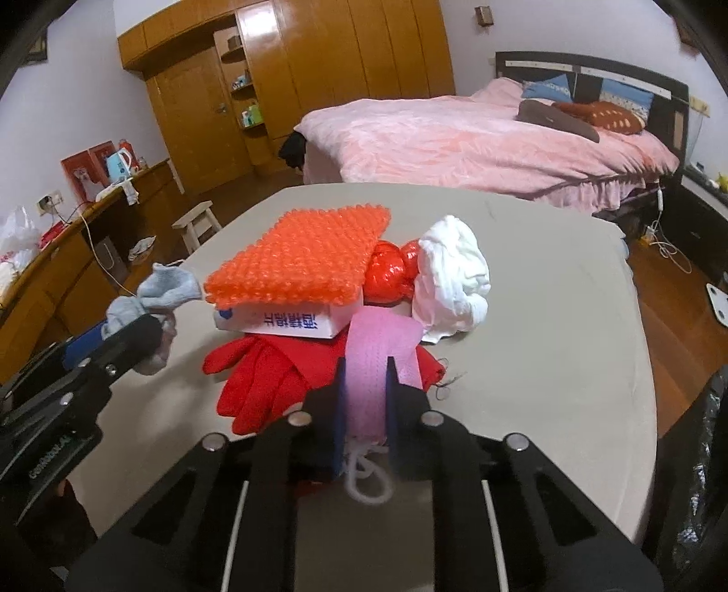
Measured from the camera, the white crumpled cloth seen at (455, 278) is 144 mm away.
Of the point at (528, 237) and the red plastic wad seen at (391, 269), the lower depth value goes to the red plastic wad seen at (391, 269).
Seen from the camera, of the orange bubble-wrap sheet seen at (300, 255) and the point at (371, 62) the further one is the point at (371, 62).
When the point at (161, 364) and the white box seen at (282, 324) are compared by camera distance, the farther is the white box seen at (282, 324).
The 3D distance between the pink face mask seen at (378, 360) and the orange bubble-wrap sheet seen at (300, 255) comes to 84 mm.
